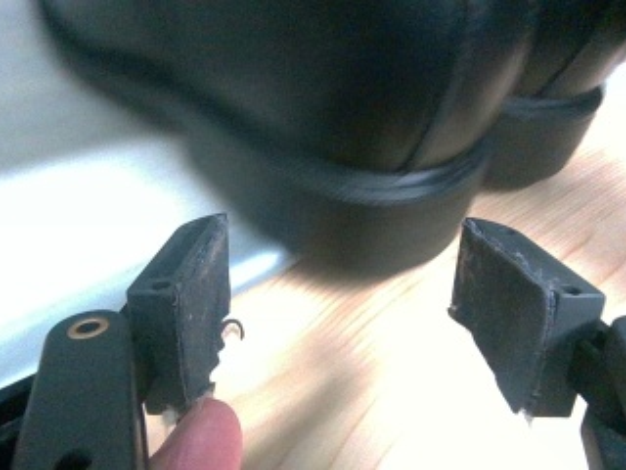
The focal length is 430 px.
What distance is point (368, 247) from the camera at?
135 mm or so.
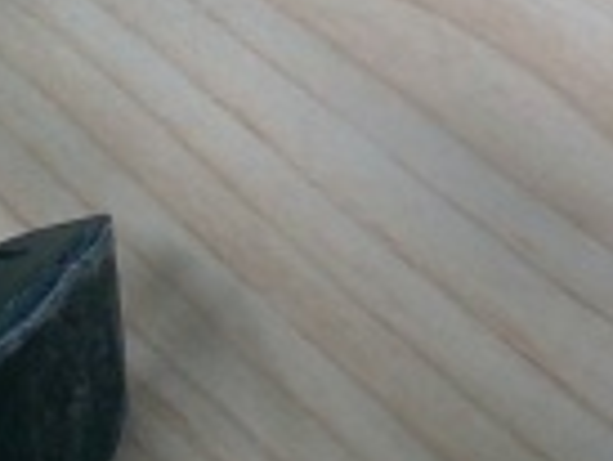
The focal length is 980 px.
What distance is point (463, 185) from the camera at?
127 mm or so.
